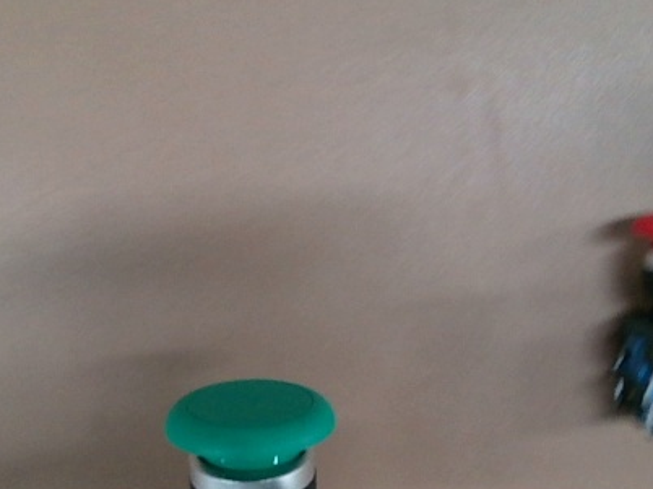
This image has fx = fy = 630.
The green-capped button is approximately 3.6 centimeters in width.
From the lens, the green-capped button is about 13.8 centimeters away.
